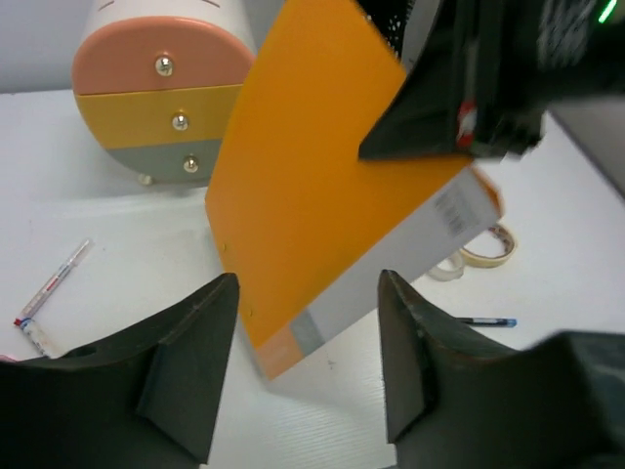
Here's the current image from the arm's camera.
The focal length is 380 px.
In camera coordinates, the spot at pixel (560, 95) has a depth of 6.8 inches.
From where the picture was taken, the spot at pixel (436, 60) is about 8.3 inches away.
From where the picture was taken, the spot at pixel (80, 50) is about 15.4 inches away.
In this photo, of the spot at pixel (572, 223) and the spot at pixel (255, 123), the more distant one is the spot at pixel (572, 223).
Seen from the camera, the spot at pixel (573, 279) lies at a depth of 21.3 inches.
The distance from the camera to the spot at pixel (135, 58) is 16.0 inches.
